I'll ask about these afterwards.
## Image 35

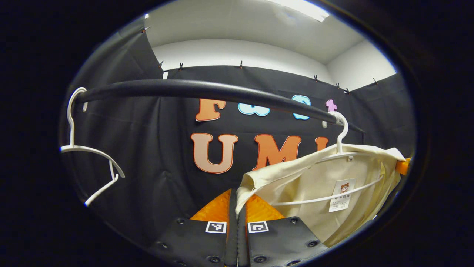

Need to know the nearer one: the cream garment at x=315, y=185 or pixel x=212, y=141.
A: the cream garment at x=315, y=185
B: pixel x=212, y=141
A

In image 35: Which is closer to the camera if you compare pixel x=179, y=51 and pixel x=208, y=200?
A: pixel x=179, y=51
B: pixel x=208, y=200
B

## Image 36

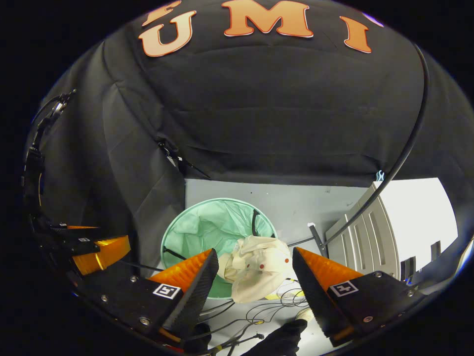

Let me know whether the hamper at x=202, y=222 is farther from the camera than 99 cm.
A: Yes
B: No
B

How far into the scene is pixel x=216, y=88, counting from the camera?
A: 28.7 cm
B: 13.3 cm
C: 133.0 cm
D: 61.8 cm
D

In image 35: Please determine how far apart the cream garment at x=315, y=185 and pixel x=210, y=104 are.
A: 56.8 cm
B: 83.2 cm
B

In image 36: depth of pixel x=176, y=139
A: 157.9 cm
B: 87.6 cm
B

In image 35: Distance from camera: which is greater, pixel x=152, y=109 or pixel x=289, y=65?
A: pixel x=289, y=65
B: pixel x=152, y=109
A

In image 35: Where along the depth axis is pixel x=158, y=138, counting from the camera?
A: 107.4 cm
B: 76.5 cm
B

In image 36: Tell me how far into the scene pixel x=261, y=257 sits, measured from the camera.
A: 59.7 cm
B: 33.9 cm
B

